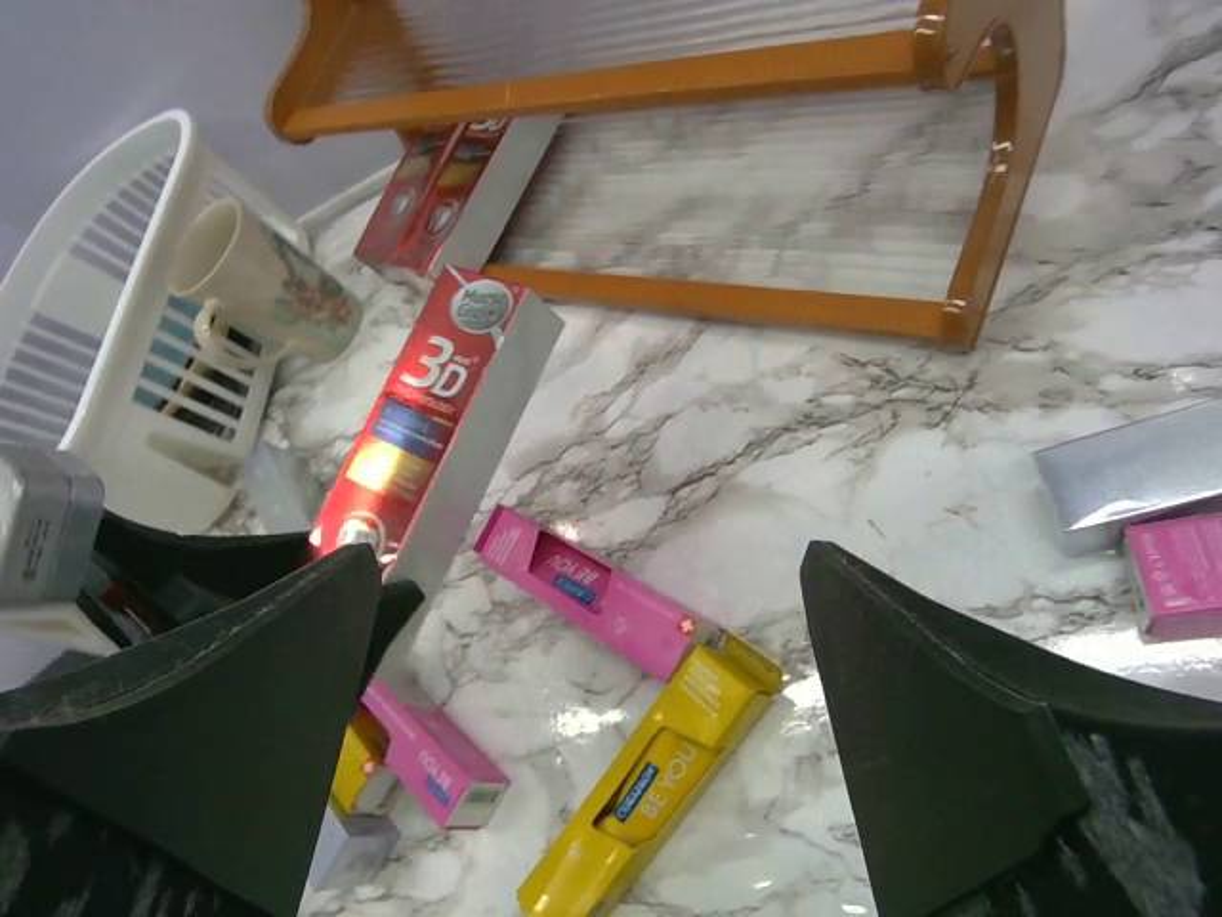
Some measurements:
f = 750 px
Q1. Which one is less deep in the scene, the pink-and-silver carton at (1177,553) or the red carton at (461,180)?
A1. It looks like the pink-and-silver carton is nearer.

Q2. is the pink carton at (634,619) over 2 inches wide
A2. no

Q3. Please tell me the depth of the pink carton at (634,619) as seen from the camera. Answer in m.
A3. 0.401 meters or so.

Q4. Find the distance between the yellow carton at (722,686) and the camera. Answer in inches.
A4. Estimated at 14.2 inches.

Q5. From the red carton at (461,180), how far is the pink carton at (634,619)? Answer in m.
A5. It comes to 0.375 meters.

